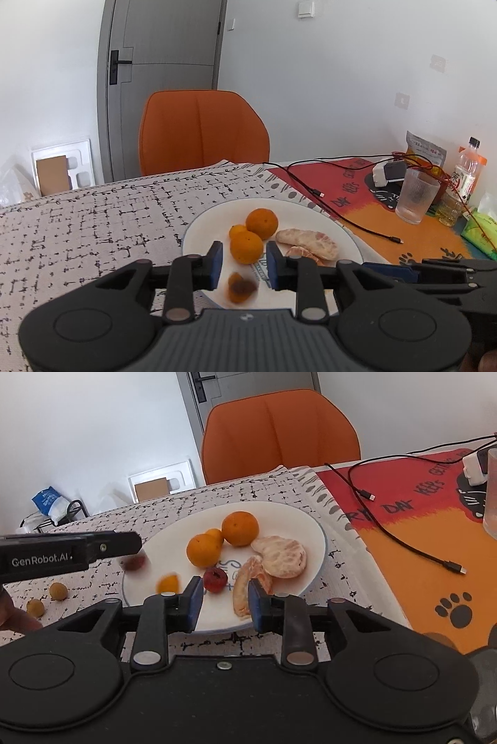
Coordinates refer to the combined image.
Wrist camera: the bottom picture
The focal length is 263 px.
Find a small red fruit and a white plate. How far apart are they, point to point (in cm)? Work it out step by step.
Small red fruit: at (215, 579), depth ~ 24.5 cm
White plate: at (301, 521), depth ~ 27.5 cm
Difference across the image ~ 10.7 cm
Depth difference = 27.5 - 24.5 = 3.0 cm
Distance = sqrt(difference across the image**2 + depth difference**2) = sqrt(10.7**2 + 3.0**2) = 11.1 cm
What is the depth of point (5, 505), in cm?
186.0
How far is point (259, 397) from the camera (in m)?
0.779
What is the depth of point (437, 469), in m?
0.380
